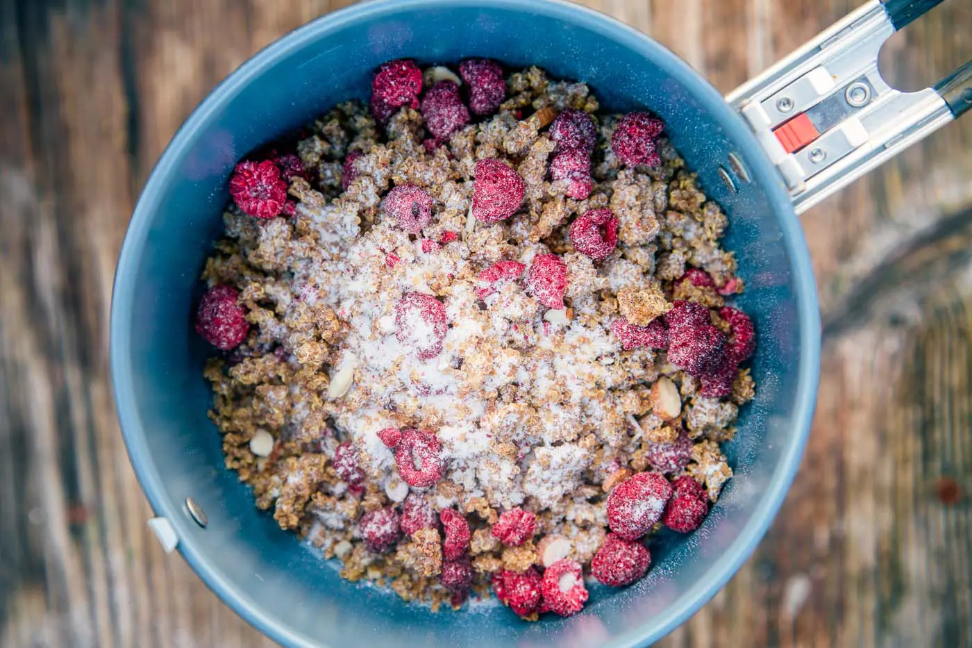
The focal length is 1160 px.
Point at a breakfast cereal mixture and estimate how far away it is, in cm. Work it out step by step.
Location: (476, 336)
Endpoints: (259, 153), (694, 526)
Span in the image = sqrt((694 - 259)^2 + (526 - 153)^2) = 573 px
Physical span: about 17.7 cm
Distance = focal length * physical span / span in the image = 1160 * 17.7 / 573 = 35.8 cm
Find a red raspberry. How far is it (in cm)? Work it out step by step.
Location: (638, 504)
Endpoints: (614, 531), (661, 475)
Span in the image = sqrt((661 - 614)^2 + (531 - 475)^2) = 73 px
Physical span: about 2.2 cm
Distance = focal length * physical span / span in the image = 1160 * 2.2 / 73 = 35.0 cm
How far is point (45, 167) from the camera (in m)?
0.441
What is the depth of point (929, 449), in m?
0.443
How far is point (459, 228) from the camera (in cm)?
35.7
